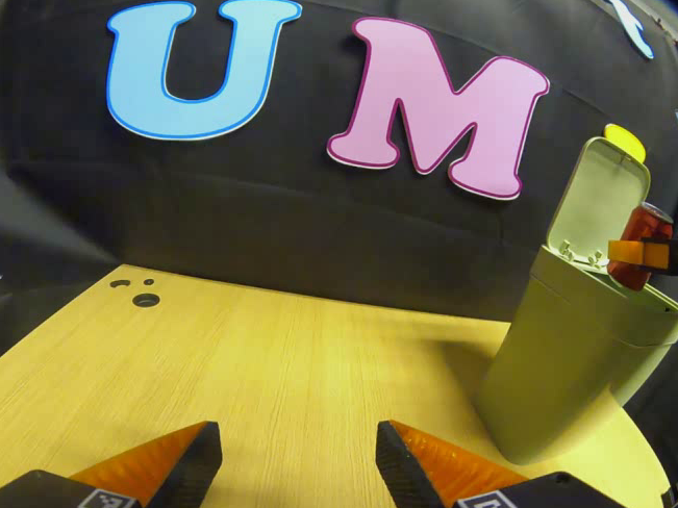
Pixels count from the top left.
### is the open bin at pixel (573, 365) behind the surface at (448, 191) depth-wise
No

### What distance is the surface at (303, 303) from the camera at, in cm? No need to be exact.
Its depth is about 68 cm.

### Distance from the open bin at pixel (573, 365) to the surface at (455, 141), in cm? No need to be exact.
Around 43 cm.

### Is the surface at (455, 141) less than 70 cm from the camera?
Yes

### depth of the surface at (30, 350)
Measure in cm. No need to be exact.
The surface at (30, 350) sits about 32 cm away.

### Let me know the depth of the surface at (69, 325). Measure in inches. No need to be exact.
Roughly 16 in from the viewpoint.

